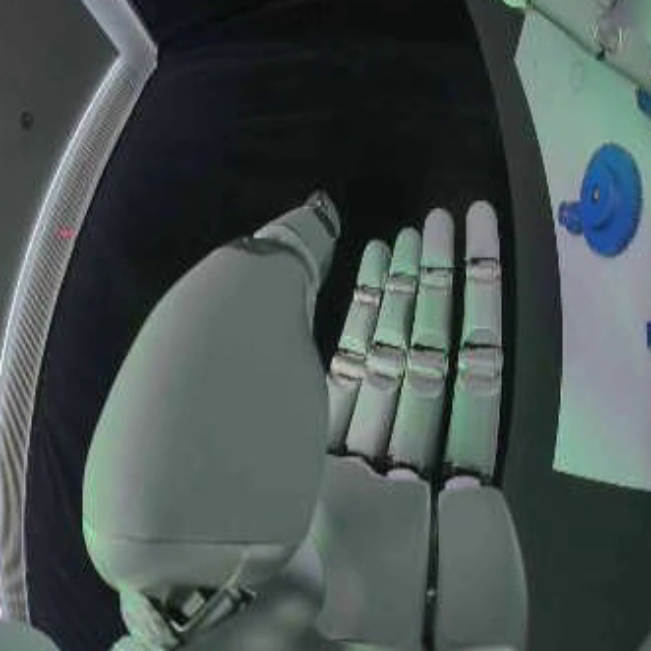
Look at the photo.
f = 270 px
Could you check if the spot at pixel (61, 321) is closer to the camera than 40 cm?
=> no
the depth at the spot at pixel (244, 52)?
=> 90.4 cm
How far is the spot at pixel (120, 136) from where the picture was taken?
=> 98.5 cm
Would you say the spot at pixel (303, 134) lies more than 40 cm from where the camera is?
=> yes
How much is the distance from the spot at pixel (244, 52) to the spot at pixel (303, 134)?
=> 61.6 cm
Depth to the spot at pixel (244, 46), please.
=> 91.6 cm
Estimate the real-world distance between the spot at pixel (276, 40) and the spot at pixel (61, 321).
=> 137.5 cm
